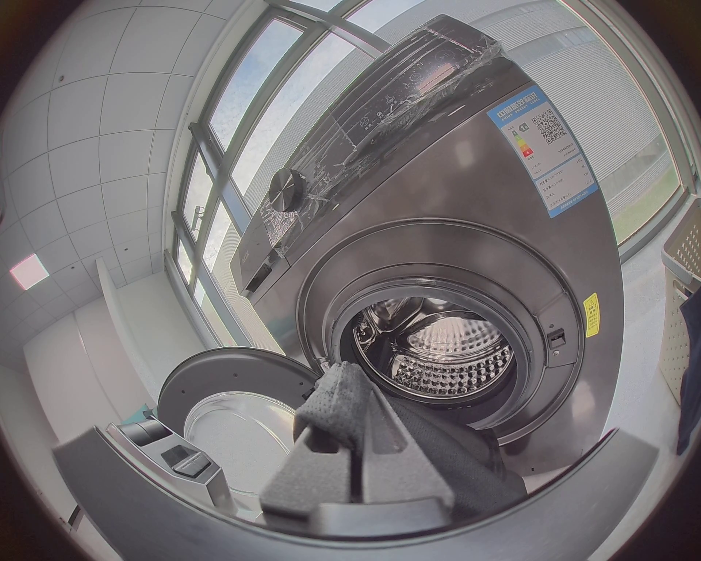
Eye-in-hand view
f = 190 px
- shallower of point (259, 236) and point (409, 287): point (409, 287)
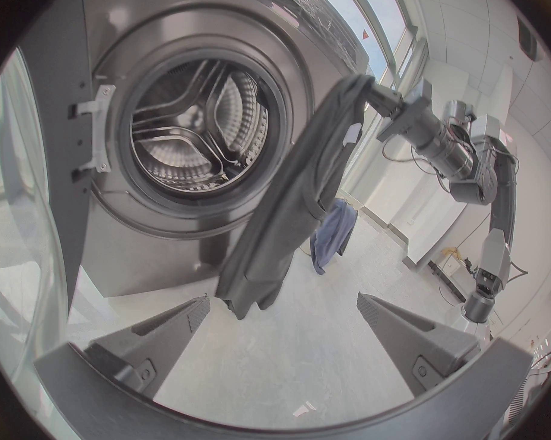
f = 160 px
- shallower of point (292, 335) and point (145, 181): point (145, 181)
